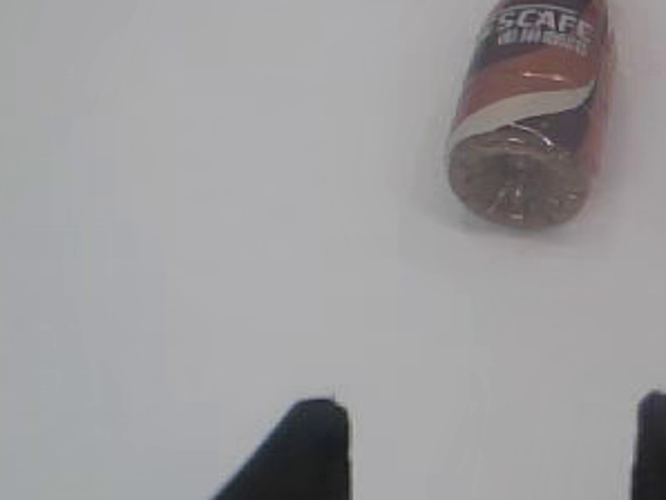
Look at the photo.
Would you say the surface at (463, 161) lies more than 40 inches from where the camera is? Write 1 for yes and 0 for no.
0
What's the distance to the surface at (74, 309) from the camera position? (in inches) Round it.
17 inches
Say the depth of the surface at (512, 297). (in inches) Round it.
16 inches
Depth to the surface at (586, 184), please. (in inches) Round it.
15 inches
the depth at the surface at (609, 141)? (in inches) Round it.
17 inches
